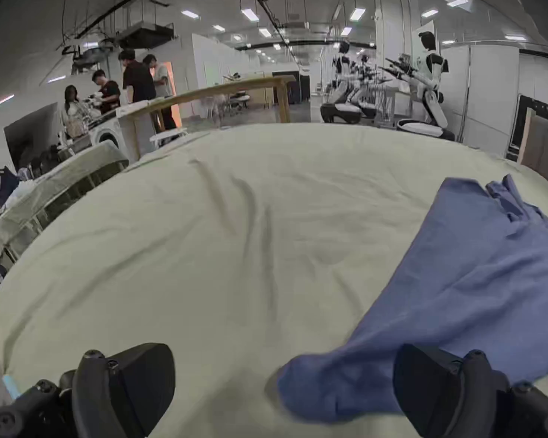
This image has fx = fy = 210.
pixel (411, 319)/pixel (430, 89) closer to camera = pixel (411, 319)
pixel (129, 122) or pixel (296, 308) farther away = pixel (129, 122)
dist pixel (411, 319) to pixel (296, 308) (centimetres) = 9.1
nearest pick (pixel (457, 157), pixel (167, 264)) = pixel (167, 264)
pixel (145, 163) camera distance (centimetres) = 65.0
